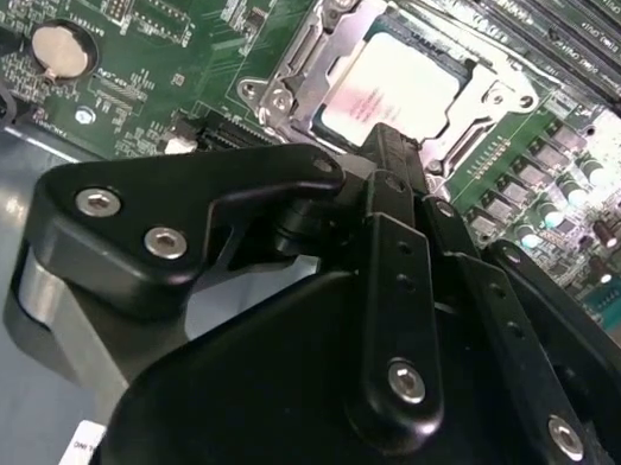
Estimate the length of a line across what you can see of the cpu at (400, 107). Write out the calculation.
True span ≈ 4.4 cm
Edge pixels: (347, 72), (438, 133)
Span in the image = √((438 - 347)² + (133 - 72)²) = 110 px
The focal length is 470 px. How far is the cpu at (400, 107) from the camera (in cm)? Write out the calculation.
Distance from the camera = focal length · true span / span in the image = 470 · 4.4 / 110 = 18.8 cm
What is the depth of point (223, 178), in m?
0.091
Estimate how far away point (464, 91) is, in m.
0.180
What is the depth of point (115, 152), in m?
0.204
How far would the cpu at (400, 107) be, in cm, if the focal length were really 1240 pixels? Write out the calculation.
Distance from the camera = focal length · true span / span in the image = 1240 · 4.4 / 110 = 49.6 cm
